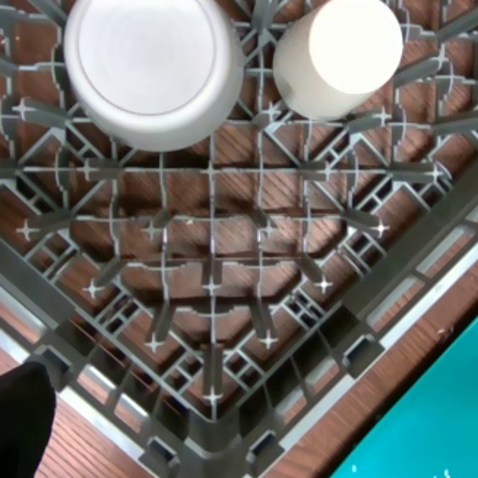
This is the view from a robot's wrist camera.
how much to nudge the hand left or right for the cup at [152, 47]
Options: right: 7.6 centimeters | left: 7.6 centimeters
left: 7.6 centimeters
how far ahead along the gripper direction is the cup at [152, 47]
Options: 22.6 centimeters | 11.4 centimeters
22.6 centimeters
